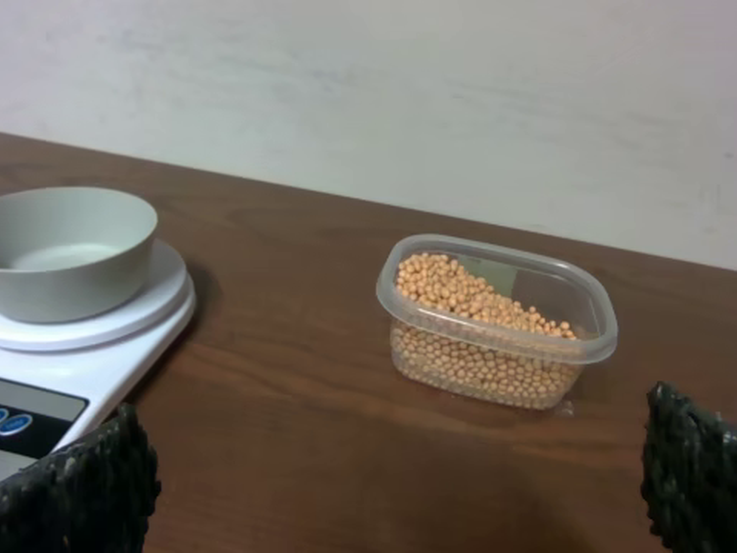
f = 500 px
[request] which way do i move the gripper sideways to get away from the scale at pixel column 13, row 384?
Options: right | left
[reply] right
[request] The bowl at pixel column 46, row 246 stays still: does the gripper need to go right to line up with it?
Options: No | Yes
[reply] No
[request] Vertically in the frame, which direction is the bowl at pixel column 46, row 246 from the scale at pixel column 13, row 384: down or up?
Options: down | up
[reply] up
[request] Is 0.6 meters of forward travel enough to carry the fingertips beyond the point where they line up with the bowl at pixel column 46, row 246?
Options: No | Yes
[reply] Yes
